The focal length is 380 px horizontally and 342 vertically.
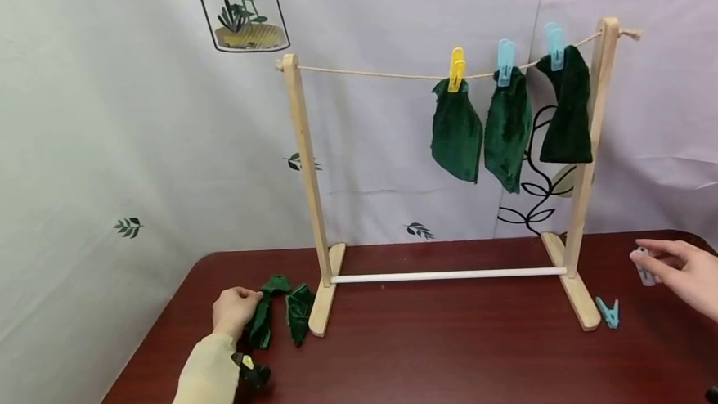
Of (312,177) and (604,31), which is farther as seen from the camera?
(312,177)

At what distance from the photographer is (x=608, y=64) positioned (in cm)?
38.8

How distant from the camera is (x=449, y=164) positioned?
0.528 m

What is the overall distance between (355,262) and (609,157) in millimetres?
495

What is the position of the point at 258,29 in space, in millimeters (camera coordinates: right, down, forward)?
(-141, -267, 520)

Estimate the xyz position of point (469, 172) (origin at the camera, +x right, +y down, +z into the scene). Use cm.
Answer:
(15.3, -4.5, 51.2)

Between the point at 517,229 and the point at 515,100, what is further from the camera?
the point at 517,229

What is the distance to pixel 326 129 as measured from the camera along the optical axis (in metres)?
0.619

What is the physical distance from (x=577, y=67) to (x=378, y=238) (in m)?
0.502

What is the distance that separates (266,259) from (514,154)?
0.605 metres

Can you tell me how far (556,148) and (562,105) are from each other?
0.064 metres

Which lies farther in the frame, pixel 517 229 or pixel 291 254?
pixel 291 254

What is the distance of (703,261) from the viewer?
1.397 feet

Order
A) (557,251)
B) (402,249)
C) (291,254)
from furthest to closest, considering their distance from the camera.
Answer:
(291,254) > (402,249) > (557,251)

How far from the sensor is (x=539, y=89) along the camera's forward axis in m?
0.549

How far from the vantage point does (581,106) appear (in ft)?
1.383

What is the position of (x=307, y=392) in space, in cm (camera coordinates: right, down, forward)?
(-7.2, 29.7, 55.6)

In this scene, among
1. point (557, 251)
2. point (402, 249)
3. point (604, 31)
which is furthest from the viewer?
point (402, 249)

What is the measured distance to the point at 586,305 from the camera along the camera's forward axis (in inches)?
22.50

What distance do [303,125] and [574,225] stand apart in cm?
43.0

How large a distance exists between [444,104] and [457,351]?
0.400 metres

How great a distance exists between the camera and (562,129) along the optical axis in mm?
439

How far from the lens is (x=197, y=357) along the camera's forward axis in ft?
1.676
